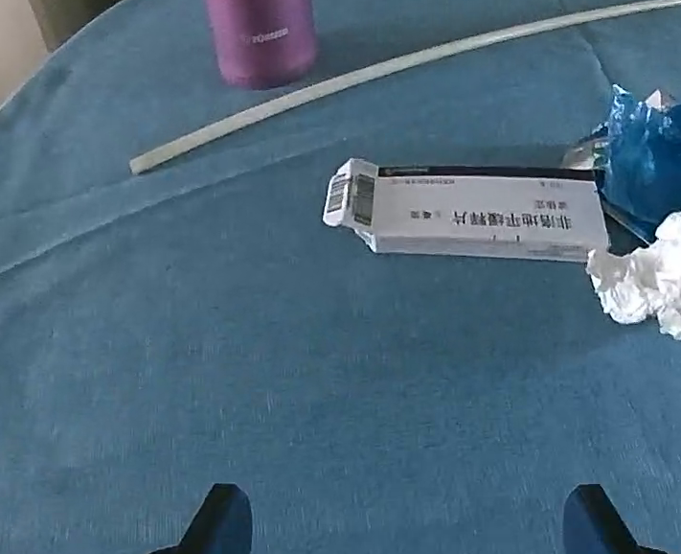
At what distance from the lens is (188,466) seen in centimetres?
20.0

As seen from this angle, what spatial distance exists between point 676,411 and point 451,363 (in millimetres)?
90

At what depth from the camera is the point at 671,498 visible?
0.566 ft

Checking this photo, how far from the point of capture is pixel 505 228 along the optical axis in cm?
23.7

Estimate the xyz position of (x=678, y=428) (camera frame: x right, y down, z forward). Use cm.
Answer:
(12.6, 5.5, 18.9)

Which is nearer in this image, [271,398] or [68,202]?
[271,398]

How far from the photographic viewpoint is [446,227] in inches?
9.47

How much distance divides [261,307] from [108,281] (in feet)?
0.256

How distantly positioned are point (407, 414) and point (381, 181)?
10.7 centimetres

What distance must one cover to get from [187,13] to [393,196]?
0.294 m

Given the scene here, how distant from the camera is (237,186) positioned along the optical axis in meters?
0.289

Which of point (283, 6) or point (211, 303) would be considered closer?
point (211, 303)

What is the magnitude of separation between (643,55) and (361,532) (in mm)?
358

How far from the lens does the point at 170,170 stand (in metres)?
0.304

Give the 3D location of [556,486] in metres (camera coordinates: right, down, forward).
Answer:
(0.073, 0.071, 0.182)

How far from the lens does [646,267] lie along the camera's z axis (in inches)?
8.21

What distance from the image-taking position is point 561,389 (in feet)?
0.671

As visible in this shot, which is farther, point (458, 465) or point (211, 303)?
point (211, 303)

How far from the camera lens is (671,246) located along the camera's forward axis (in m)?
0.204

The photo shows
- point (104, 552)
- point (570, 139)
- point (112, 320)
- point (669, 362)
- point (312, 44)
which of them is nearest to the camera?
point (104, 552)

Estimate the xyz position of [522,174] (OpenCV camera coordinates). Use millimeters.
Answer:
(81, -47, 254)

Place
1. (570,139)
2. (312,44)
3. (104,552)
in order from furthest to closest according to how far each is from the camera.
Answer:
1. (312,44)
2. (570,139)
3. (104,552)

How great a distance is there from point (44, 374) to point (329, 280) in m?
0.132
